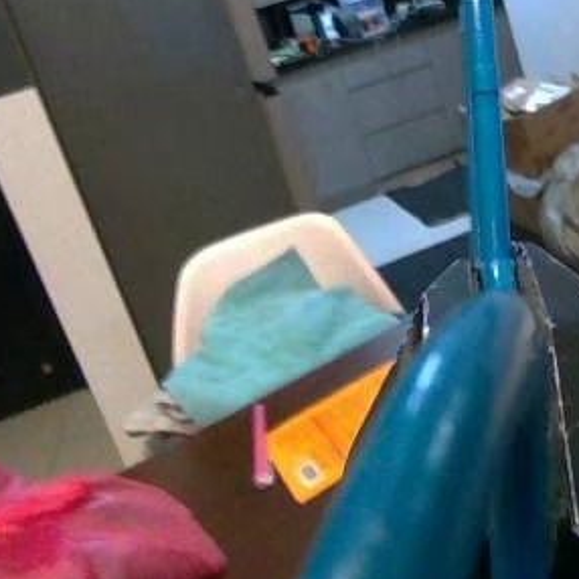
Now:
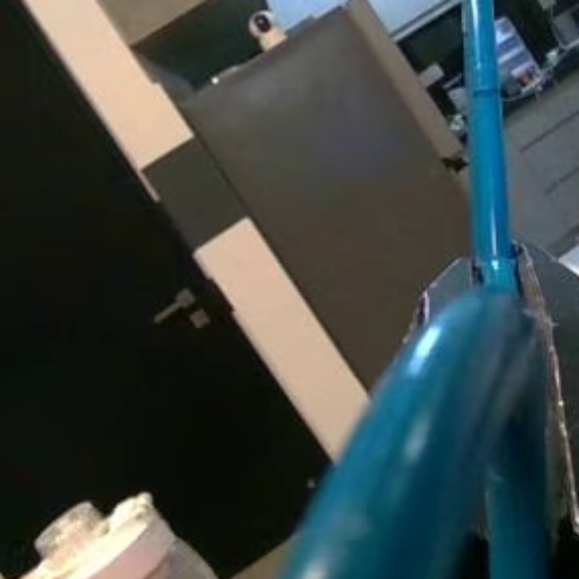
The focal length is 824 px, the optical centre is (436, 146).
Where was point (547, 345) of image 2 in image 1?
on the gripper
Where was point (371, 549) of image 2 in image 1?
on the gripper
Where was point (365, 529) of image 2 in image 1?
on the gripper
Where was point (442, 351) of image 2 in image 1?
on the gripper
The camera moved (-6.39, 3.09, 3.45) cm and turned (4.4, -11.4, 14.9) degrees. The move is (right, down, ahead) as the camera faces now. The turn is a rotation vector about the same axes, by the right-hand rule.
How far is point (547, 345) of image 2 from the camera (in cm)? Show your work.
In image 1: it moves with the camera, so can't triangulate
Depth by eye ≈ 8.2 cm
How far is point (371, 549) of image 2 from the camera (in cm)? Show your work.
In image 1: it moves with the camera, so can't triangulate
Depth by eye ≈ 5.6 cm
